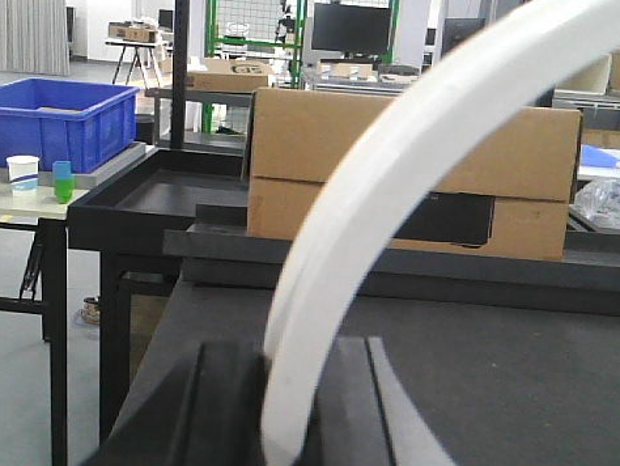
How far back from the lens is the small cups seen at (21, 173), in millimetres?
1419 millimetres.
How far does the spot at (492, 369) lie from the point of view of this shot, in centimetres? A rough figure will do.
Estimated at 82 centimetres.
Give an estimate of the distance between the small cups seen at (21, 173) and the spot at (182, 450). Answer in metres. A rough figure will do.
About 1.49 metres.
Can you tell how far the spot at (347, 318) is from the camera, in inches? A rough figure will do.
Maybe 36 inches.
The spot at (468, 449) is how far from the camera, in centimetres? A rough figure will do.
Estimated at 66 centimetres.
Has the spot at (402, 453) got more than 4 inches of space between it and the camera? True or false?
False.
